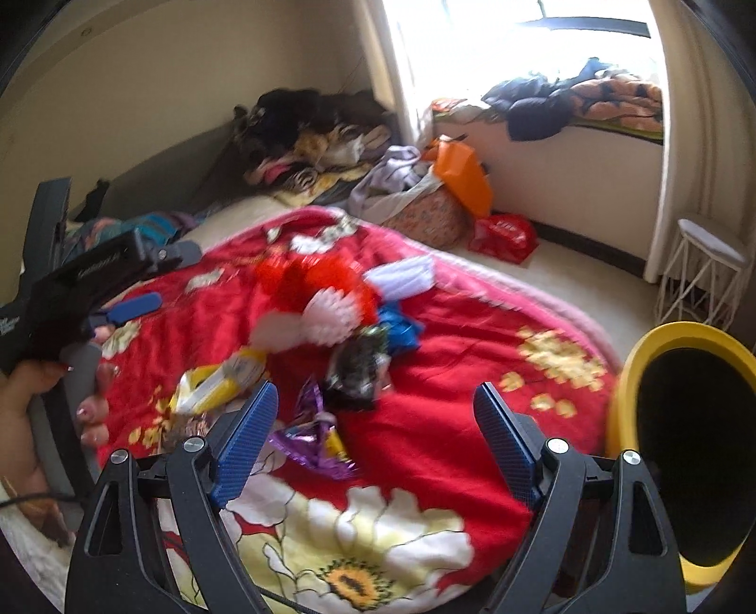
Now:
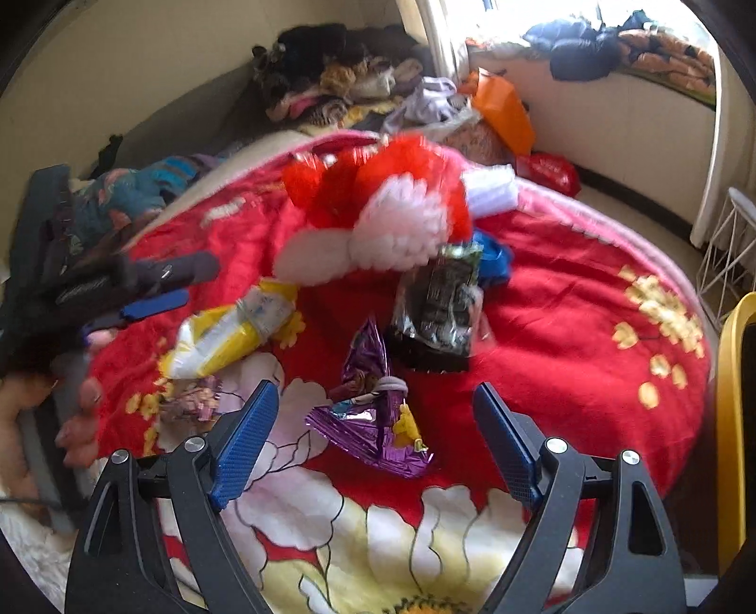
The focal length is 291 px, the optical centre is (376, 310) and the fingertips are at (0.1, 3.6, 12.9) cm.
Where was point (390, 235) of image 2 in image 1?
[319, 326]
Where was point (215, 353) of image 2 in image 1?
[207, 397]
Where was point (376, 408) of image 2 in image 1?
[315, 433]
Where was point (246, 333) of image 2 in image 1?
[229, 385]
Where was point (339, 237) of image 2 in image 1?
[294, 320]
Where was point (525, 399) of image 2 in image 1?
[414, 427]
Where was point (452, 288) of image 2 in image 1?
[368, 356]
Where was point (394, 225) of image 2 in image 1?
[321, 319]
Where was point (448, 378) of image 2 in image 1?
[363, 414]
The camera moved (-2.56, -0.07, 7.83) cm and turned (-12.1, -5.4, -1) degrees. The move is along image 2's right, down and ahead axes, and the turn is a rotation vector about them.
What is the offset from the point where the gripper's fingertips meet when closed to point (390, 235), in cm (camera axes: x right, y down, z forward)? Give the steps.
Match in image 1: (319, 326)
Lens distortion: small
With the camera's turn undone = (319, 326) rotated by (12.1, 5.4, 1) degrees = (347, 264)
Disparity in x = 347 - 390 = -43 px
Pixels from centre = 347 - 376 = -29 px
Depth = (focal length × move right - pixels from centre × move ahead) / disparity = (291 × (-2.56) - (-29) × 7.83) / (-43) = (-744.96 - (-227.07)) / (-43) = -517.89 / (-43) = 12.0 cm
Right of the camera = (x - centre x) × depth / focal length = (390 - 376) × 12.0 / 291 = 0.6 cm
Down from the camera = (y - centre y) × depth / focal length = (235 - 310) × 12.0 / 291 = -3.1 cm
Offset = (right, down, depth) - fingertips = (0.6, -3.1, 12.0) - (0.1, 3.6, 12.9) = (0.5, -6.7, -0.9) cm
Would closing now pinch that exact spot? no
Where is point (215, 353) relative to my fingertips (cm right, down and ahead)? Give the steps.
Match in image 1: (207, 397)
Lens distortion: too large to triangulate
Estimated depth ≈ 16.6 cm
Right of the camera ≈ -10.5 cm
Down from the camera ≈ 2.8 cm
Offset = (right, down, depth) - fingertips = (-10.5, 2.8, 16.6) - (0.1, 3.6, 12.9) = (-10.6, -0.8, 3.7) cm
Would closing now pinch that exact spot? no
